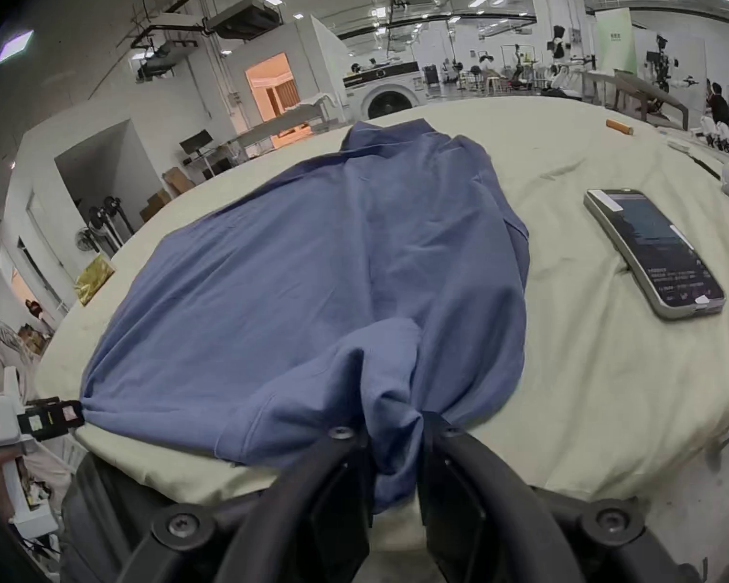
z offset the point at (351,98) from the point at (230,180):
0.920 meters
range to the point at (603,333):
0.106 meters
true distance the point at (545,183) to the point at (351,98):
2.066 meters
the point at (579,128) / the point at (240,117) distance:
7.352 meters
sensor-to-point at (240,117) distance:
5.430 meters
